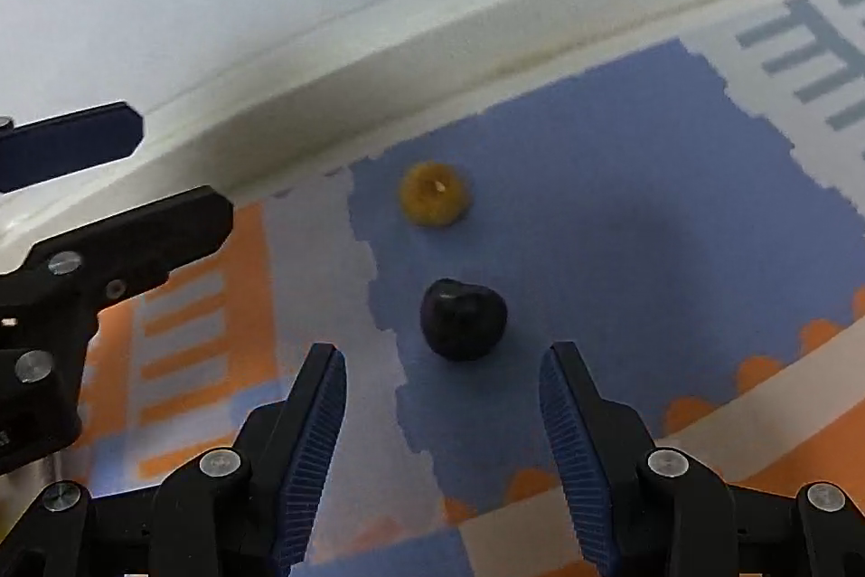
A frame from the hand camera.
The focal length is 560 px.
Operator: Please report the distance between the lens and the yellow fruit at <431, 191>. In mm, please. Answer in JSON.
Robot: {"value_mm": 228}
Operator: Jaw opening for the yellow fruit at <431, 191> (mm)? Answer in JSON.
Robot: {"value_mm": 29}
